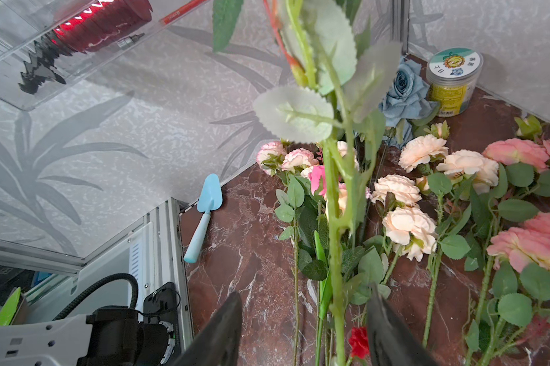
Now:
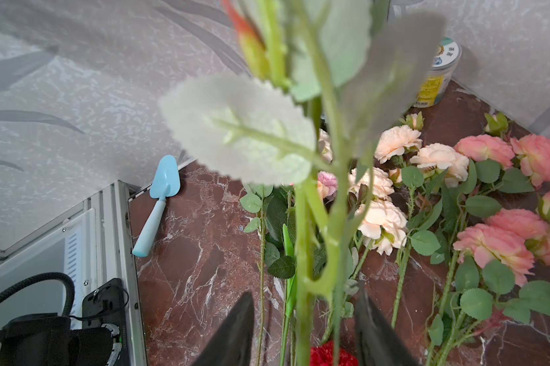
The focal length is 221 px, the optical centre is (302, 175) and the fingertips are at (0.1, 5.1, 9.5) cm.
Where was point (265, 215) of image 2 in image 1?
[297, 224]
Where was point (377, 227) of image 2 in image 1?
[405, 233]
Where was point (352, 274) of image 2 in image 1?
[382, 280]
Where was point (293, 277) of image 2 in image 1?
[325, 281]
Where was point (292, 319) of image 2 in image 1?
[325, 322]
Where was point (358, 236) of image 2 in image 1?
[388, 243]
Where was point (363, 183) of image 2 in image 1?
[390, 190]
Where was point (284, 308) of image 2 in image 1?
[318, 311]
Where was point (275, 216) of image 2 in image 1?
[307, 224]
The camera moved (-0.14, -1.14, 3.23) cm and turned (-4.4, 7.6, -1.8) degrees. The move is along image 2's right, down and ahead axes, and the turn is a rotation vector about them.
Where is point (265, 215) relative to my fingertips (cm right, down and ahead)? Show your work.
Same point in image 1: (297, 224)
Lens distortion: small
With the camera's turn undone = (297, 224) rotated by (4.4, -7.6, 1.8) degrees = (266, 206)
Disparity in y = 206 − 215 = -9 px, too small to triangulate
Estimated depth ≈ 35.5 cm
Right of the camera ≈ -6.0 cm
Down from the camera ≈ 6.1 cm
Offset = (right, down, depth) − fingertips = (-6.0, 6.1, 35.5) − (0.1, 5.1, 9.5) = (-6.1, 1.0, 26.0) cm
Would closing now pinch that exact spot? no
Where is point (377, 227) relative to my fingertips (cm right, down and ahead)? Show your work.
Same point in image 1: (405, 233)
Lens distortion: small
With the camera's turn undone = (405, 233) rotated by (4.4, -7.6, 1.8) degrees = (368, 215)
Disparity in y = 215 − 227 = -12 px
Pixels from centre = 215 − 175 = 40 px
Depth = (focal length × move down − pixels from centre × move ahead) / disparity = (221 × (-1.14) − 40 × 3.23) / (-12) = (-251.94 − 129.2) / (-12) = -381.14 / (-12) = 31.8 cm
Right of the camera ≈ 10.7 cm
Down from the camera ≈ 7.0 cm
Offset = (right, down, depth) − fingertips = (10.7, 7.0, 31.8) − (0.1, 5.1, 9.5) = (10.6, 1.9, 22.3) cm
Would closing now pinch that exact spot? no
